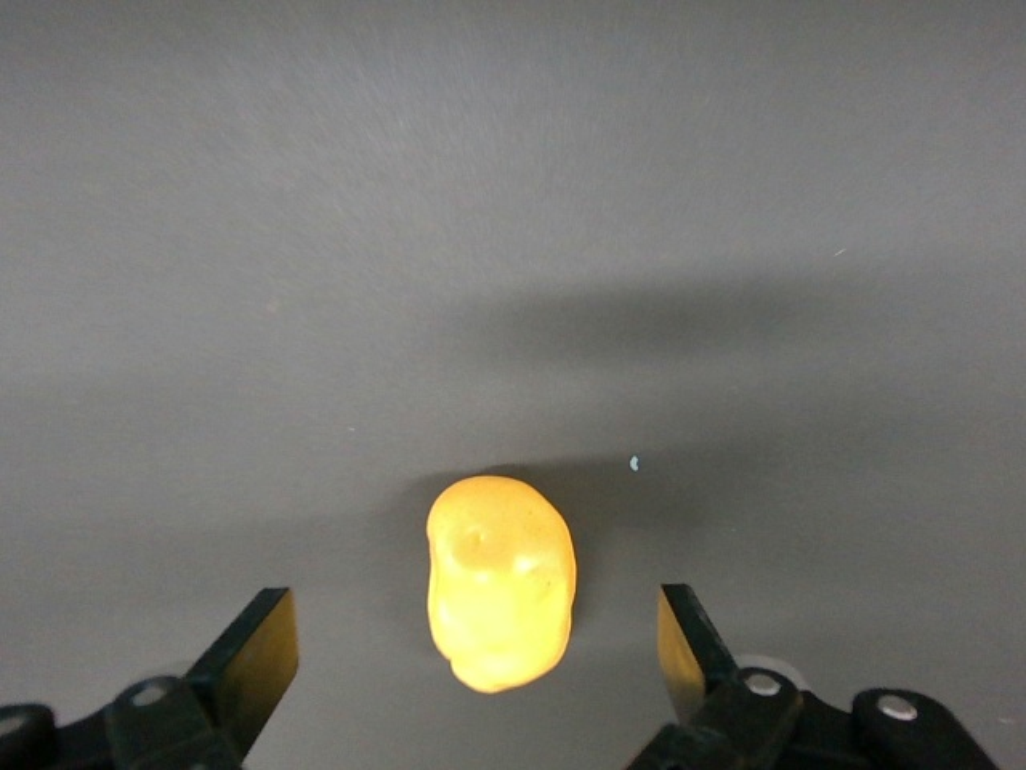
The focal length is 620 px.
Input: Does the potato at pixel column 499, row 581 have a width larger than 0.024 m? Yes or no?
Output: yes
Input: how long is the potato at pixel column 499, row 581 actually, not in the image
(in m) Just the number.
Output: 0.089
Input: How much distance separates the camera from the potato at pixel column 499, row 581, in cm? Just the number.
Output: 23.6
